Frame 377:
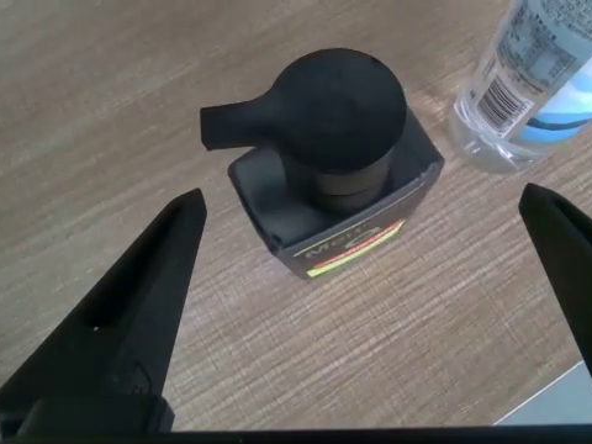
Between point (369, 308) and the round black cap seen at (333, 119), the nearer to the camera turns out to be the round black cap seen at (333, 119).
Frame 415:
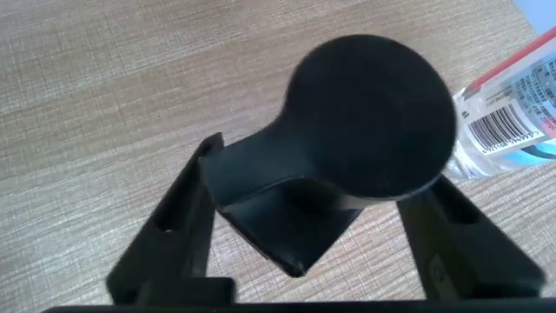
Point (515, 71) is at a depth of 0.128 meters.
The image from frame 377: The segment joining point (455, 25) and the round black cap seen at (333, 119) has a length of 0.199 meters.
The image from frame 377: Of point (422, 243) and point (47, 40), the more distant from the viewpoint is point (47, 40).
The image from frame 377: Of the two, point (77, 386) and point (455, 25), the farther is point (455, 25).
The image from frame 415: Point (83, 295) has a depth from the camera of 0.147 meters.
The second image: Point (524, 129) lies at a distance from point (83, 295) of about 0.235 meters.
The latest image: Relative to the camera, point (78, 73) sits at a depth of 0.183 meters.
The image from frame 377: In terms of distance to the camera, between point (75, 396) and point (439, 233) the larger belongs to point (439, 233).
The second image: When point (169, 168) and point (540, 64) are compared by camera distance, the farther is point (169, 168).
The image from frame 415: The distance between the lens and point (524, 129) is 0.129 meters.
